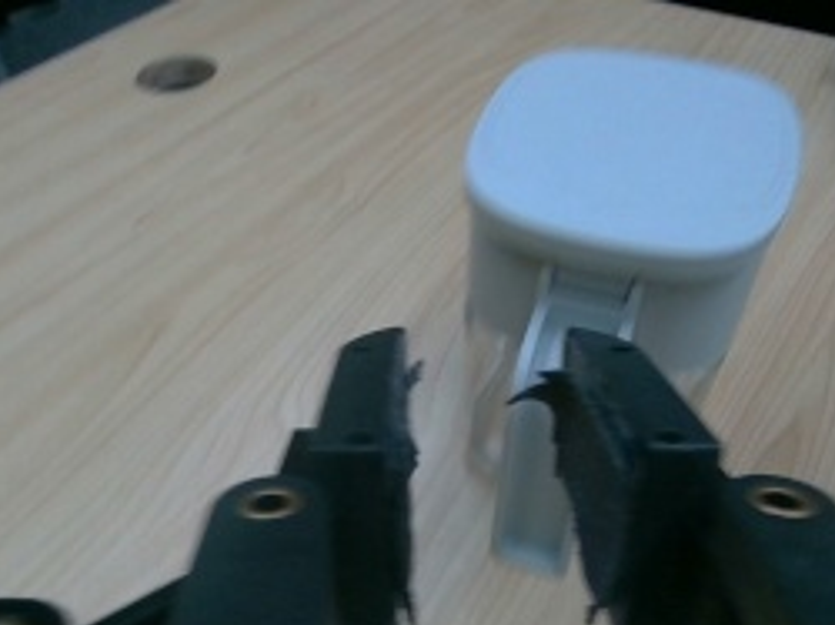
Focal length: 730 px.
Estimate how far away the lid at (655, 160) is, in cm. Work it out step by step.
Real size ≈ 7.5 cm
Edges: (480, 126), (791, 188)
Apparent size = sqrt((791 - 480)^2 + (188 - 126)^2) = 317 px
Distance from the camera = focal length * real size / apparent size = 730 * 7.5 / 317 = 17.3 cm
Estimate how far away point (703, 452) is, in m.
0.08
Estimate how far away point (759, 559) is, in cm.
6.6
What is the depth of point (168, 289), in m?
0.32
